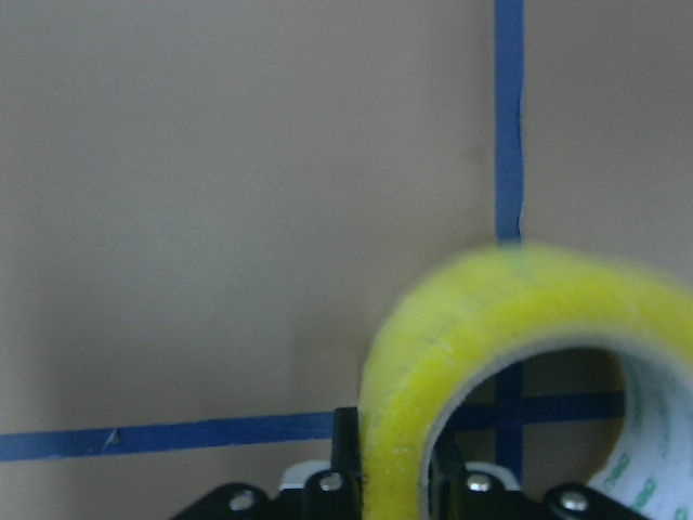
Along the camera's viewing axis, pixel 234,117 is 17.7 cm out.
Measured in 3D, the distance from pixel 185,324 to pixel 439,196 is 10.4 cm.
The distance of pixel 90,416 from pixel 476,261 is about 15.5 cm.
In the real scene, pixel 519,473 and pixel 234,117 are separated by 17.2 cm, point to point.
